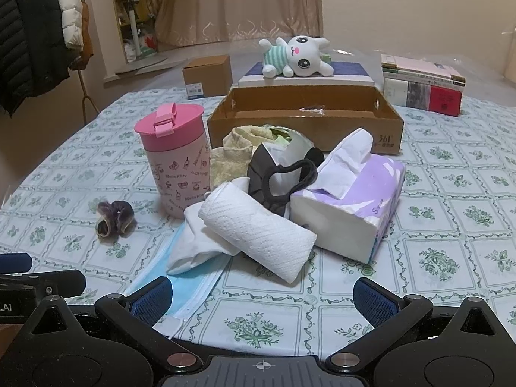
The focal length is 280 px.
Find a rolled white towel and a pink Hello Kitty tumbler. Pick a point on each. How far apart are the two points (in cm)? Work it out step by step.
Rolled white towel: at (259, 234), depth: about 27.4 cm
Pink Hello Kitty tumbler: at (173, 160), depth: about 32.3 cm
Gap across the image: about 13.5 cm
Depth gap = 32.3 - 27.4 = 4.9 cm
Straight-line distance = sqrt(gap across the image^2 + depth gap^2) = sqrt(13.5^2 + 4.9^2) = 14.4 cm
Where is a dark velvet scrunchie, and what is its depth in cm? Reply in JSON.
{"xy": [115, 217], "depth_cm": 34.4}
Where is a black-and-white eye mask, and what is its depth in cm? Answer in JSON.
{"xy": [282, 174], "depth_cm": 32.7}
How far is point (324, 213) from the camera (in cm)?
27.5
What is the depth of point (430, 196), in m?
0.360
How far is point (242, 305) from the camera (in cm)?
26.6
